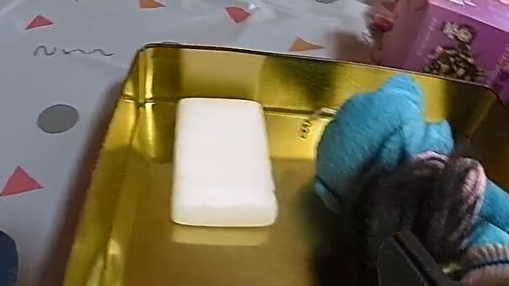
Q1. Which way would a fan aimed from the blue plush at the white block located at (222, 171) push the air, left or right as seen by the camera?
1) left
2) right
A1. 1

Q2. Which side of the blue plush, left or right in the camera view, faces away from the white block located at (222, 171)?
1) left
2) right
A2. 2

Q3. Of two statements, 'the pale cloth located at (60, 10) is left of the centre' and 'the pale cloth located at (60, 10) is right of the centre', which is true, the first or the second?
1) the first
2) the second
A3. 1

